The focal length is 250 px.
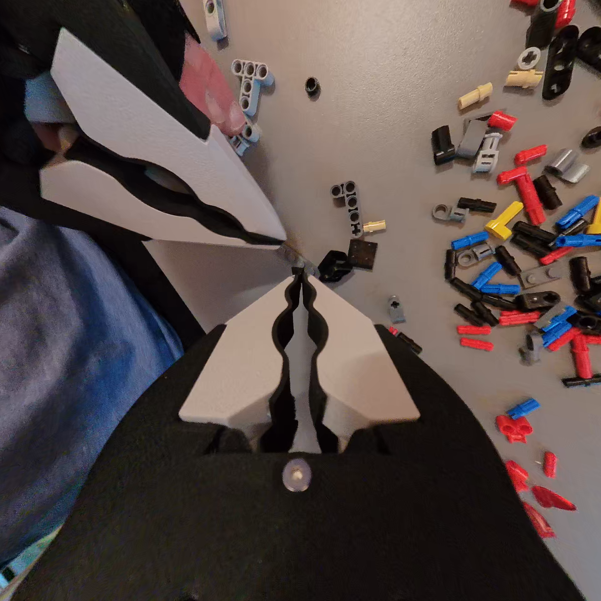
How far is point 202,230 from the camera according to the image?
12.1 cm

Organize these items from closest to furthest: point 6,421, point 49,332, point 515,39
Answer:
point 515,39
point 6,421
point 49,332

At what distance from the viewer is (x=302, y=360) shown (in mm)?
190

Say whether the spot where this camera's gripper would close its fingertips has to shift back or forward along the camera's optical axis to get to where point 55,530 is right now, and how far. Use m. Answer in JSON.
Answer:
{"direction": "forward", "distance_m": 0.089}

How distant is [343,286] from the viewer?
164mm

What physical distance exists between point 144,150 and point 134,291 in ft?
0.837

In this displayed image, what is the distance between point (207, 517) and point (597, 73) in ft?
0.651

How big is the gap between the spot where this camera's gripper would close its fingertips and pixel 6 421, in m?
0.244

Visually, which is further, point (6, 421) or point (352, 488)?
point (6, 421)

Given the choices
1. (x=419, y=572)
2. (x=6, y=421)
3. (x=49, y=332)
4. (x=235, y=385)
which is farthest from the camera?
(x=49, y=332)

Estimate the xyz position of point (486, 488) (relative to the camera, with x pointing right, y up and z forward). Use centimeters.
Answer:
(3.8, -3.8, 5.1)

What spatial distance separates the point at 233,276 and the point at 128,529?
15.9 centimetres

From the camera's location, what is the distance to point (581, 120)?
0.354 feet

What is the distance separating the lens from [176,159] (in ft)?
0.310

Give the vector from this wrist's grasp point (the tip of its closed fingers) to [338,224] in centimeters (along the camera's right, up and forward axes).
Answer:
(2.3, 3.2, 0.2)

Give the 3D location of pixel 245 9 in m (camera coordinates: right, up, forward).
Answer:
(-0.030, 0.160, 0.139)

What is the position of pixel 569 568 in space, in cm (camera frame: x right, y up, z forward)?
(17.6, -17.5, 16.4)

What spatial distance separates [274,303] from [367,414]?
0.186 feet

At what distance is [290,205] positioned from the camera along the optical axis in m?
0.161

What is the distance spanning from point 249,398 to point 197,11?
8.47 inches

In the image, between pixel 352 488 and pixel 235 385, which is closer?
pixel 352 488

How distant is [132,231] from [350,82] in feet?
0.439

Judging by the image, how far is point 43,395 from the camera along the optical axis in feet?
0.679

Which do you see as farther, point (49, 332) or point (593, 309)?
point (49, 332)

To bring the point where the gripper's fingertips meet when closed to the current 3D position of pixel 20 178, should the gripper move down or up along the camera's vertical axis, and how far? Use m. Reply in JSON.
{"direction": "up", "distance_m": 0.031}

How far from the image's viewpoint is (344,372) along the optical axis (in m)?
0.075

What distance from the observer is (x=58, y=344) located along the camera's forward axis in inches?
8.89
